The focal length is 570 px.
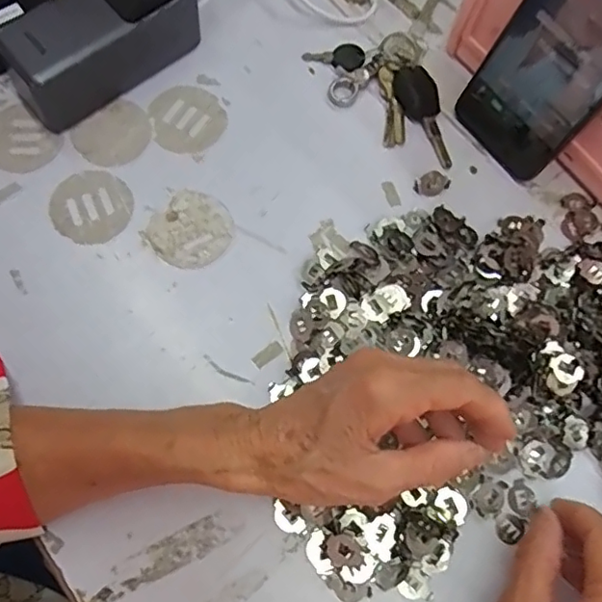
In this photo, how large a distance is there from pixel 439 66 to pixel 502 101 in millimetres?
67

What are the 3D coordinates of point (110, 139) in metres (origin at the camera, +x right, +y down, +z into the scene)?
(-0.134, -0.113, 0.395)

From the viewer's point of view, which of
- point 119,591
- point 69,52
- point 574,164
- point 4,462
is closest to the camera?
point 4,462

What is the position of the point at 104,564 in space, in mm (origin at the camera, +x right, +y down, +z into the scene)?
(-108, 146, 297)

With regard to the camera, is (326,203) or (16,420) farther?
(326,203)

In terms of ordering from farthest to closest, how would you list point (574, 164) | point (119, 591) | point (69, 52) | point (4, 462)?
point (574, 164), point (69, 52), point (119, 591), point (4, 462)

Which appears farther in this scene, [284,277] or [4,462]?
[284,277]

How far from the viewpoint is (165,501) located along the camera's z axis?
31.3cm

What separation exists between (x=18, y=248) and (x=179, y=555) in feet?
0.71

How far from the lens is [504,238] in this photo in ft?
1.26

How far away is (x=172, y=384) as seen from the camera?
33.5 cm

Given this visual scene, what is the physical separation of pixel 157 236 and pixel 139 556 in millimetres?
198

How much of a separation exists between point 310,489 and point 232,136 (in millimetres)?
257

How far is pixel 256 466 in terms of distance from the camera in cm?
26.2

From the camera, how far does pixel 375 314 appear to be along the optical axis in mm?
361

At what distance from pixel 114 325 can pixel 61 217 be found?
3.31 inches

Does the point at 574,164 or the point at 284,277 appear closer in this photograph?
the point at 284,277

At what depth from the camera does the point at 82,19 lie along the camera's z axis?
364mm

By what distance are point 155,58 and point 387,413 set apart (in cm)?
30.2

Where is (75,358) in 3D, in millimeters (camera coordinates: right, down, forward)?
(-142, 36, 344)

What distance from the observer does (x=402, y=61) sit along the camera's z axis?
43.4 cm

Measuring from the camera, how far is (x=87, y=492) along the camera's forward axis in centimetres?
27.6

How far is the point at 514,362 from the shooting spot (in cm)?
35.5
